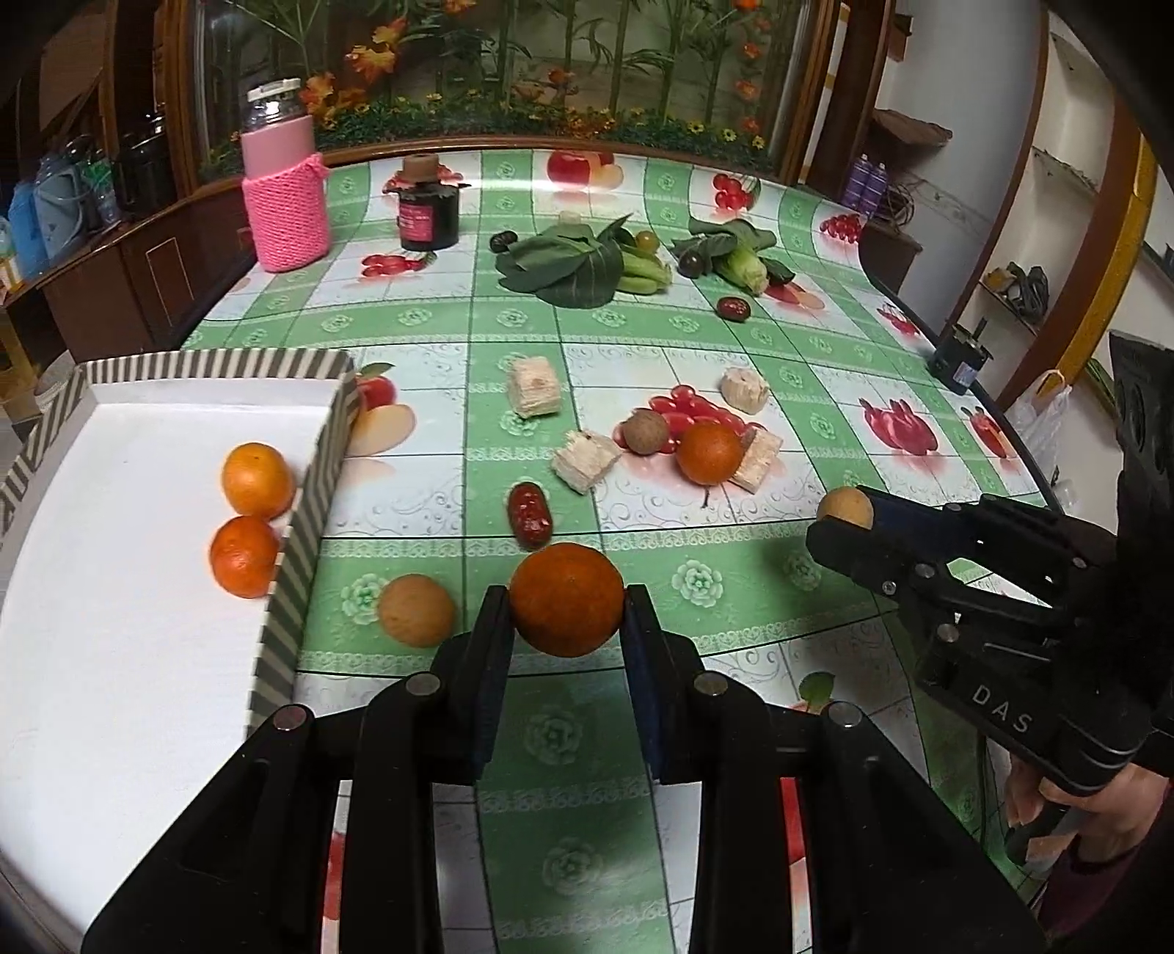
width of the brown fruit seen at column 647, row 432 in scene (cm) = 2
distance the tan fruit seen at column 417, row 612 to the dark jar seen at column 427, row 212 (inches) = 13
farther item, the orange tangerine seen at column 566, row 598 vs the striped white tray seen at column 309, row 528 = striped white tray
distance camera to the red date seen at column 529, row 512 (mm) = 176
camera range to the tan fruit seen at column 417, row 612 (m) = 0.14
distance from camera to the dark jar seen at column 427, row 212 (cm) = 33
